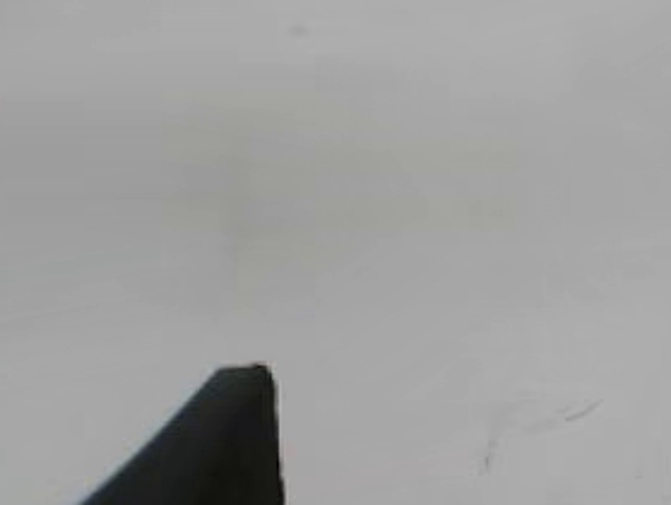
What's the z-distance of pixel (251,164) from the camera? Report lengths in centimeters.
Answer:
28.4
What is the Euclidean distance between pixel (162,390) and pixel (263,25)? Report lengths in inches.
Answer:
3.4
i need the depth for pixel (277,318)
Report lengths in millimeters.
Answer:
274
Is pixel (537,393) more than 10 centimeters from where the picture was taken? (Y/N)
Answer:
Y
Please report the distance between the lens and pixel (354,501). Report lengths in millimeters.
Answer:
262
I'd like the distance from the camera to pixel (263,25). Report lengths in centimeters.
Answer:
29.3
